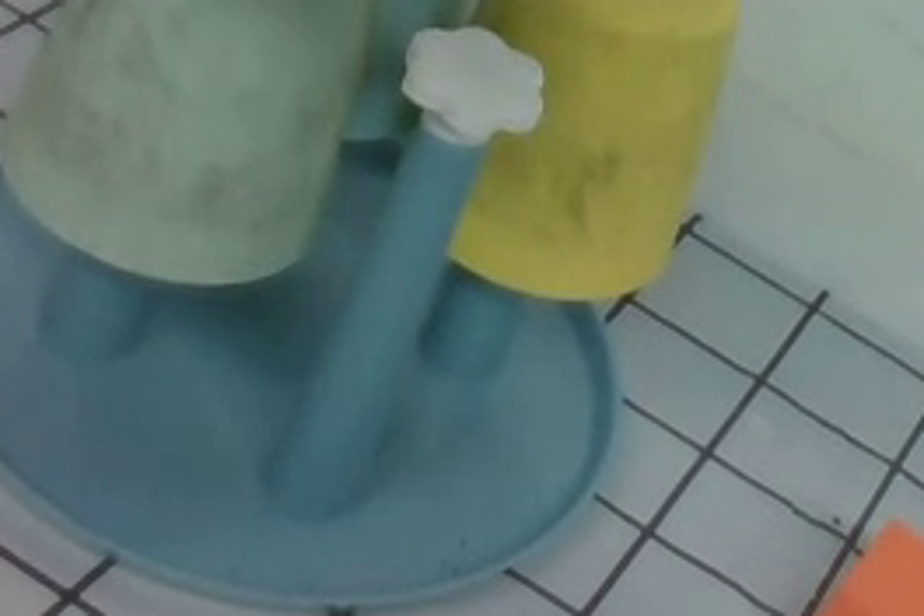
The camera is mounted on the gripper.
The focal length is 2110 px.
A grasp on the white flower cap seen at [474, 85] requires a jaw opening of about 2.6 cm.
The actual distance between the white flower cap seen at [474, 85] and the yellow cup seen at [596, 106] is close to 5.3 cm.
